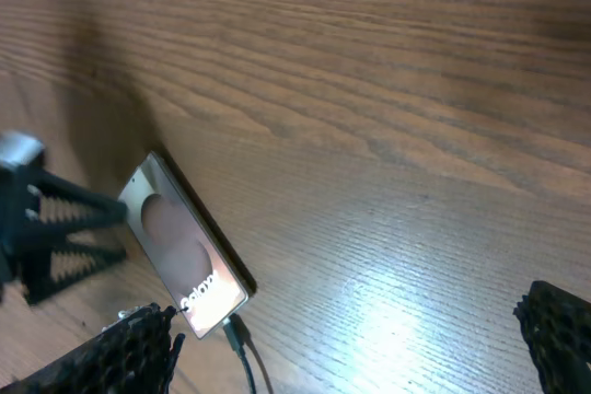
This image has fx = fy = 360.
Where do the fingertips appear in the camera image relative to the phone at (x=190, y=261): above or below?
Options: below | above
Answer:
below
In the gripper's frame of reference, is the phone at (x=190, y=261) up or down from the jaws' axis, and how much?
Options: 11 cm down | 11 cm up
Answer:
11 cm down
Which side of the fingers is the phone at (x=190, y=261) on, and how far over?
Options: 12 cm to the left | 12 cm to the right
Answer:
12 cm to the left
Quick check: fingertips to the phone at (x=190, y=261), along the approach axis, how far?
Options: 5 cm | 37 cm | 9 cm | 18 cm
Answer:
18 cm
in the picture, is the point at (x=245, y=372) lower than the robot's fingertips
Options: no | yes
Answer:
yes
